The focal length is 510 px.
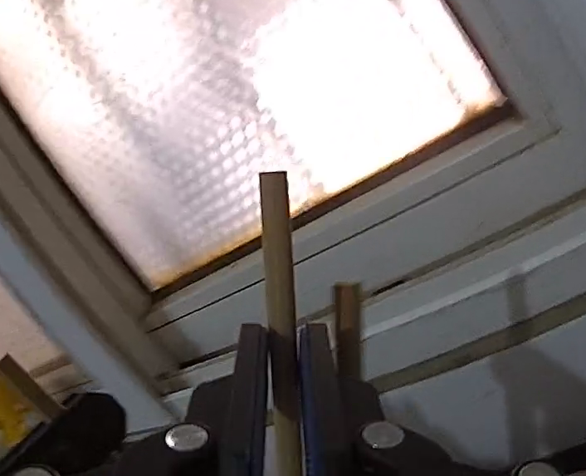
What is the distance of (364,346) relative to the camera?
28.3 cm

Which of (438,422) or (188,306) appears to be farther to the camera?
(188,306)

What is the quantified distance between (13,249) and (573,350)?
0.36m

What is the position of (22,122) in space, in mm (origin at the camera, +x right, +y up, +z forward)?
(-233, 97, 386)

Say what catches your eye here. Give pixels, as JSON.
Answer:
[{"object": "thin pale wooden stick", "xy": [275, 244]}]

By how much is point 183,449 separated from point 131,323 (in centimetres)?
33.0

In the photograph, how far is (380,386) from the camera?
0.28m

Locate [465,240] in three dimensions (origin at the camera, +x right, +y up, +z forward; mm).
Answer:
(105, -2, 298)

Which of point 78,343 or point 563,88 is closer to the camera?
point 563,88

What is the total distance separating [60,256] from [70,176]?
0.08 m

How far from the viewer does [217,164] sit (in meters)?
0.36

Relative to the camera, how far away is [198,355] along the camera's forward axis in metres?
0.41

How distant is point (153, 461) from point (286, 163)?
283 mm

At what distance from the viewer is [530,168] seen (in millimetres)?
267

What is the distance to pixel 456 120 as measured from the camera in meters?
0.29

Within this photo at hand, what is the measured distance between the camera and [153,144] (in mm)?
362

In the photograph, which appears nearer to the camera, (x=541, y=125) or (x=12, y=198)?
(x=541, y=125)

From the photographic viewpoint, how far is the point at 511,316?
0.24 m
